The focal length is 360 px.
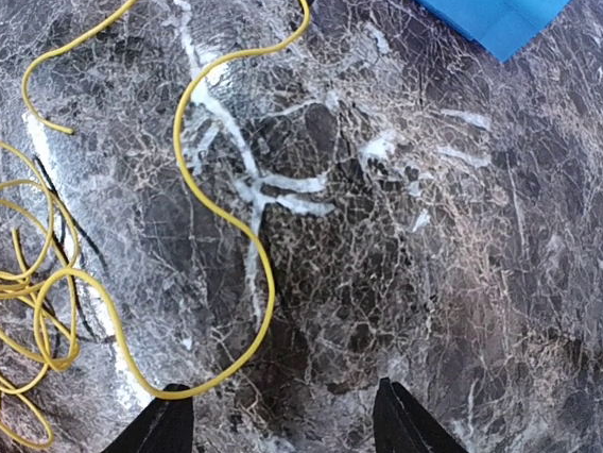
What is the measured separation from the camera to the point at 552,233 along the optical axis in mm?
131

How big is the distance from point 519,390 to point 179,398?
0.444ft

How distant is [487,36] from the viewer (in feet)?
0.340

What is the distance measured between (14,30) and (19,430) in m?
0.198

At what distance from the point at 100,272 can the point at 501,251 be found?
0.156 meters

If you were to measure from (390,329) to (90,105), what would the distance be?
0.146m

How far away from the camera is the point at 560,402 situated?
5.03 inches

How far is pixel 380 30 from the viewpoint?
13.2 cm

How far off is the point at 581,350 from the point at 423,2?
0.546 feet

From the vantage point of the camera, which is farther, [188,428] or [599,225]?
[599,225]

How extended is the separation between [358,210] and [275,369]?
6.4cm

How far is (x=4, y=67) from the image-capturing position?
0.124 metres

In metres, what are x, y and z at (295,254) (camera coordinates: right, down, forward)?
(-0.002, 0.010, 0.126)

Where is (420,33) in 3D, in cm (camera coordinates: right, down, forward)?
(5.1, -8.0, 13.3)

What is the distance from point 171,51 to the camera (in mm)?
128

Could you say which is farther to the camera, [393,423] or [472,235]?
[472,235]

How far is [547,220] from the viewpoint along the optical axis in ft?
0.431

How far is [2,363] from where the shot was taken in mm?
117

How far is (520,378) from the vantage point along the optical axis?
0.128 m

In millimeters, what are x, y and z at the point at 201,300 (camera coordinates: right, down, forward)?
(-35, 26, 124)
